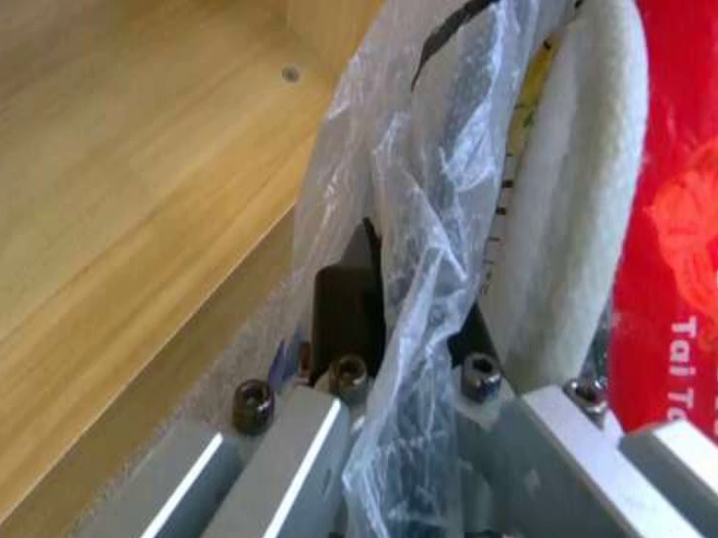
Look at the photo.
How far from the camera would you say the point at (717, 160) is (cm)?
The point at (717, 160) sits about 11.9 centimeters away.
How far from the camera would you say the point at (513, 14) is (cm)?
The point at (513, 14) sits about 11.5 centimeters away.
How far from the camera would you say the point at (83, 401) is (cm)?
The point at (83, 401) sits about 25.3 centimeters away.
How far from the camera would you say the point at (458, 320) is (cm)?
The point at (458, 320) sits about 10.9 centimeters away.
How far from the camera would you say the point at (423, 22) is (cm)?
The point at (423, 22) sits about 14.0 centimeters away.
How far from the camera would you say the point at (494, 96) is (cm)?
The point at (494, 96) sits about 11.4 centimeters away.
